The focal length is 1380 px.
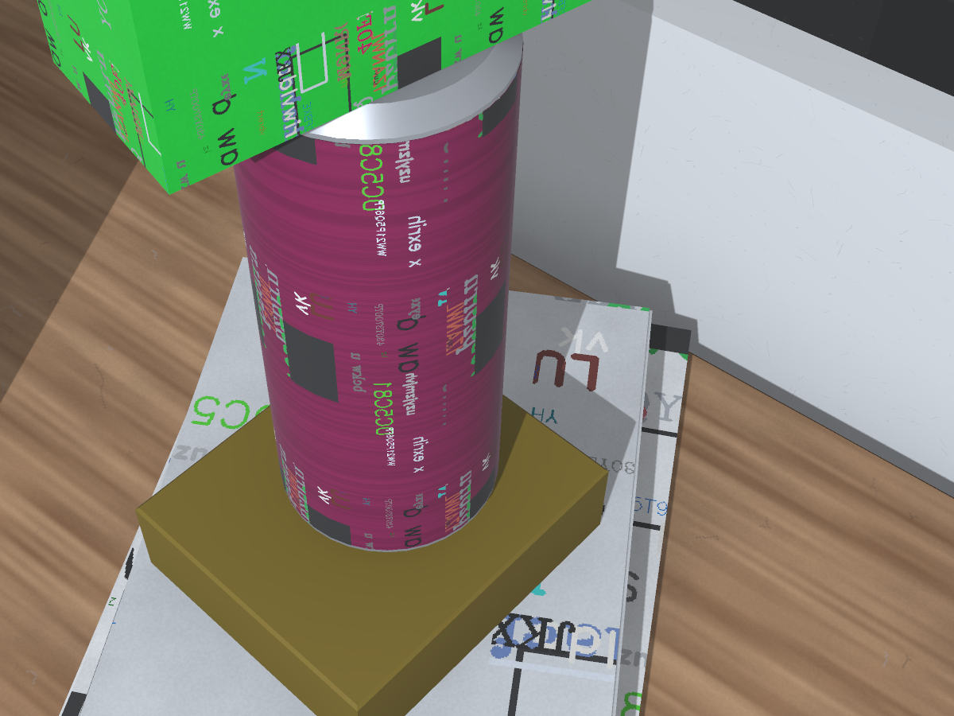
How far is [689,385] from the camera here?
0.435m

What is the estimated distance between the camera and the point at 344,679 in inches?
11.92

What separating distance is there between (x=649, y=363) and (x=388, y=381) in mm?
173

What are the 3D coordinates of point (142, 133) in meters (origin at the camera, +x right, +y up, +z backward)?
(-0.049, 0.033, -0.202)

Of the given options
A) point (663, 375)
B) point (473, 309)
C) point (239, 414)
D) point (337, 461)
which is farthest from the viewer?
point (663, 375)

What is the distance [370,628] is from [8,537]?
138mm

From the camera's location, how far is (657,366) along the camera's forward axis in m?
0.427

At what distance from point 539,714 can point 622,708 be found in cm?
3.6

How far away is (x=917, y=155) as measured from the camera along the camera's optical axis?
357mm

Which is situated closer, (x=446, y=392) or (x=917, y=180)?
(x=446, y=392)

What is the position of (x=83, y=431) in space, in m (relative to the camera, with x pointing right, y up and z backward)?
(-0.119, -0.022, -0.418)

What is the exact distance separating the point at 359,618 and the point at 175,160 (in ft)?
0.467

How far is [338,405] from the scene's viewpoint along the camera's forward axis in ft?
0.911

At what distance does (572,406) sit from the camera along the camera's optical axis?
38.5 cm

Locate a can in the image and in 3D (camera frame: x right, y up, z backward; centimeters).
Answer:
(389, 302), at (-1.6, 1.0, -25.2)

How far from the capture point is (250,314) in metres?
0.404

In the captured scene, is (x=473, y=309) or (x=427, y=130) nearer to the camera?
(x=427, y=130)

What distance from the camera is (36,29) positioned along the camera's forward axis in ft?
1.776
